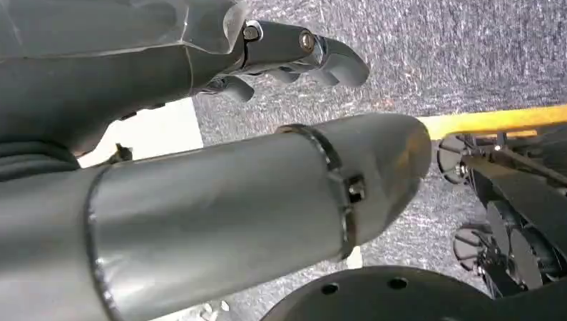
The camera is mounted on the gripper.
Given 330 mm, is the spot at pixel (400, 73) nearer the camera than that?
No

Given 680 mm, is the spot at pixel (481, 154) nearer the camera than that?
Yes

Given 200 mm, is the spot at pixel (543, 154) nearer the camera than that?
No

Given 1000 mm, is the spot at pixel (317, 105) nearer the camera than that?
Yes

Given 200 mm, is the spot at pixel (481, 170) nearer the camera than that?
No

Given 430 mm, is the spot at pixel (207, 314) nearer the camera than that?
No

